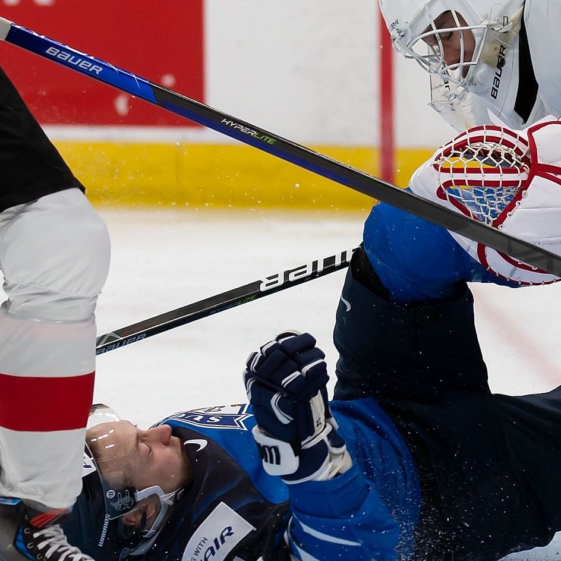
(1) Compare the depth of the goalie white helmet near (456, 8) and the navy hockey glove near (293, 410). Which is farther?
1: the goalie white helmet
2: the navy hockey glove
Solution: 1: the goalie white helmet
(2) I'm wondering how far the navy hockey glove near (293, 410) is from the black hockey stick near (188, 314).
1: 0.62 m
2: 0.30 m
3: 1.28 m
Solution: 1: 0.62 m
